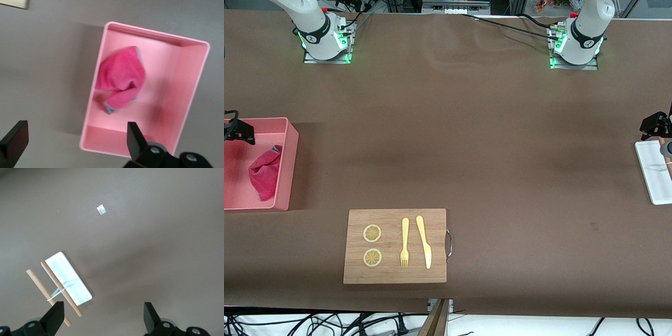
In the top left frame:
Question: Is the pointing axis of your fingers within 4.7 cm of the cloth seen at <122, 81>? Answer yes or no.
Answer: no

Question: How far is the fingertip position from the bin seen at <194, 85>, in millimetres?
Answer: 355 mm

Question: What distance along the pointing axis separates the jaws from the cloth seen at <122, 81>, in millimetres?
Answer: 276 mm

